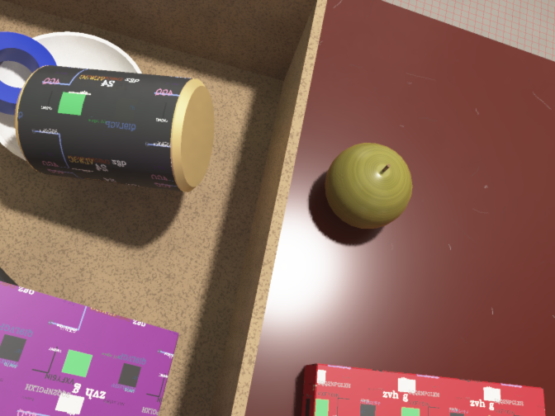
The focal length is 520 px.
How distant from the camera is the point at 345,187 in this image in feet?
1.306

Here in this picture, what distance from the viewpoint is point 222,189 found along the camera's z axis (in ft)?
1.411

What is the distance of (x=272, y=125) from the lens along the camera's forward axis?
0.458m

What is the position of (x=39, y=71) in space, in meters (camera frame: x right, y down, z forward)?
(-0.152, -0.087, 0.335)

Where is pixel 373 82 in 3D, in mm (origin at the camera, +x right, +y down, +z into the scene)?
(92, -120, 499)

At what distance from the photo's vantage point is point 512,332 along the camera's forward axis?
0.445 m

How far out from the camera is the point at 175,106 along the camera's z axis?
0.309m

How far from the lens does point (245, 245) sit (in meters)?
0.419

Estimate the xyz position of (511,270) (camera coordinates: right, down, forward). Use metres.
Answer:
(0.208, 0.055, 0.464)

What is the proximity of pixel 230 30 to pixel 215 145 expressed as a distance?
9.4 centimetres

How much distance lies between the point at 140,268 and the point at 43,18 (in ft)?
0.769

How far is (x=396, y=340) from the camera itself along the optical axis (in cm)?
42.2

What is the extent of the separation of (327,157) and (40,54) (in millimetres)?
243

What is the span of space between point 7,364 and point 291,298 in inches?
8.98

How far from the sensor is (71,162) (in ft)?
1.083

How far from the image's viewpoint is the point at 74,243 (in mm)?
392
